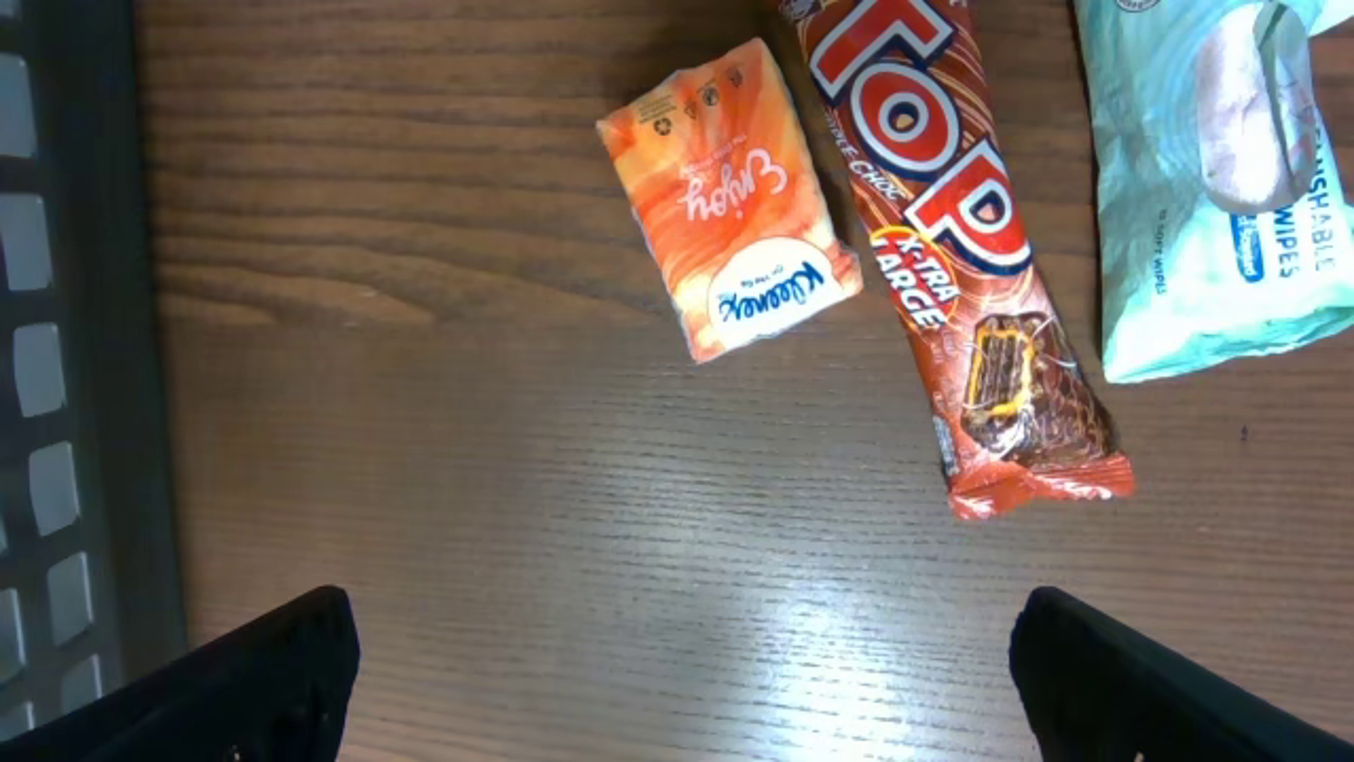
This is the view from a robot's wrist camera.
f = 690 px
The width across the orange packet seen at column 707, row 149 works out to 0.047 metres.
From the lens, the orange packet seen at column 707, row 149 is about 0.183 metres away.
